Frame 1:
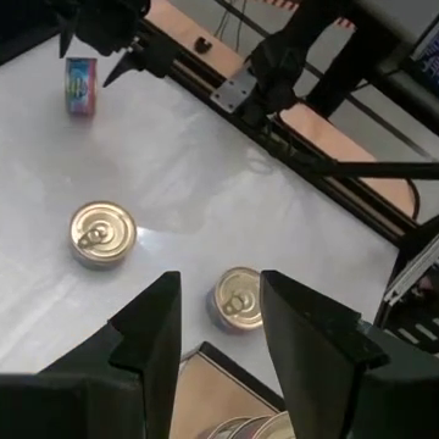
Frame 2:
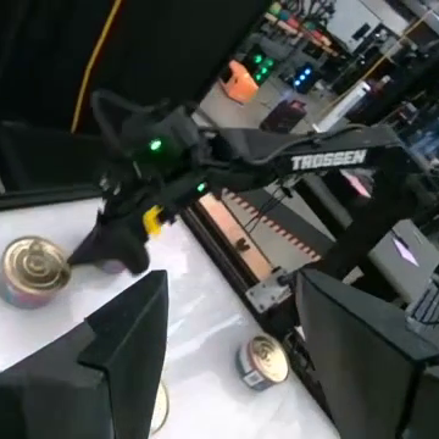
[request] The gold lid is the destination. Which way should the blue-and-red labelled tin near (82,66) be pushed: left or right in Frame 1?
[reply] right
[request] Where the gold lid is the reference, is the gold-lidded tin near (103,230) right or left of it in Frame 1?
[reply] left
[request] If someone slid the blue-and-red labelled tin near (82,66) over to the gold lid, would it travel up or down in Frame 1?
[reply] down
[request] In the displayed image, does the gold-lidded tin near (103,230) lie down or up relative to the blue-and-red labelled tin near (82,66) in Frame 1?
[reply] down
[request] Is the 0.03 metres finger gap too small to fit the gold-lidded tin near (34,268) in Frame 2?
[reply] yes
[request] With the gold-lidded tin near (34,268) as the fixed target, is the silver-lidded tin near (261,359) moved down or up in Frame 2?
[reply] up
